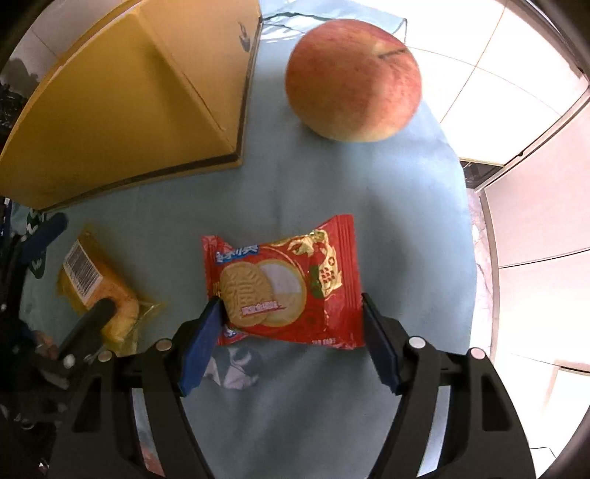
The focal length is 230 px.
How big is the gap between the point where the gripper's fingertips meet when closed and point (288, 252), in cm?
4.5

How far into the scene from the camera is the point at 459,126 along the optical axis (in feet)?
1.469

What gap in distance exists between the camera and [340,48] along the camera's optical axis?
74 millimetres

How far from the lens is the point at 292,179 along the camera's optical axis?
0.440 ft

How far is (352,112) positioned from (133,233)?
0.546ft

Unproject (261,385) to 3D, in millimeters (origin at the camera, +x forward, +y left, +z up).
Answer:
(114, 18, -85)

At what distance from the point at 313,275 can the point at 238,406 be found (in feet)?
0.332

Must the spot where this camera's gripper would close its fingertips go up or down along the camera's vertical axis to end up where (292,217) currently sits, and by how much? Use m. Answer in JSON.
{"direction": "up", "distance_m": 0.050}

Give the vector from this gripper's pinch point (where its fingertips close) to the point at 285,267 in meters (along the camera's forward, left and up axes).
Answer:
(-0.032, 0.004, 0.025)

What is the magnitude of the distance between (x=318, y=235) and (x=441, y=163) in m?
0.108

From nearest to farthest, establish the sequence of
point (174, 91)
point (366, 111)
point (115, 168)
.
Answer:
point (174, 91) < point (366, 111) < point (115, 168)

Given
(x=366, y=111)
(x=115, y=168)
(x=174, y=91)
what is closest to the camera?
(x=174, y=91)

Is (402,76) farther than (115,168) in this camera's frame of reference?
No

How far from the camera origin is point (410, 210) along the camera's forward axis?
4.80 inches

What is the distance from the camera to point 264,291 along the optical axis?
0.321ft

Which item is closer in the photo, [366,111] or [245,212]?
[366,111]

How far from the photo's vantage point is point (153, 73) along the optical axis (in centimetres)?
5.4

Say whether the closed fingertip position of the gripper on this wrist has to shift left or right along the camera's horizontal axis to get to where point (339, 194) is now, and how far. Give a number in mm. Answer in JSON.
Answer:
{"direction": "right", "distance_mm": 26}

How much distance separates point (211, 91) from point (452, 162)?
0.513 feet

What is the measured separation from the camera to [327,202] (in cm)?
12.9

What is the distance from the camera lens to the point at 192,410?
113 mm

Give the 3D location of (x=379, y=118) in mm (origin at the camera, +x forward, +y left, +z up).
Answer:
(93, -42, 60)

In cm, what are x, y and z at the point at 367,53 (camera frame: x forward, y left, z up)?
(7.3, -3.4, 8.6)

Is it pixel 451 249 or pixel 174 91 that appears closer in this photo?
pixel 174 91

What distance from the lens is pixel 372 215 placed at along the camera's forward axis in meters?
0.125

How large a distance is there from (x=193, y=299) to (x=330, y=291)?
85mm

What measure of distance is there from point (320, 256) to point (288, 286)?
0.019 m
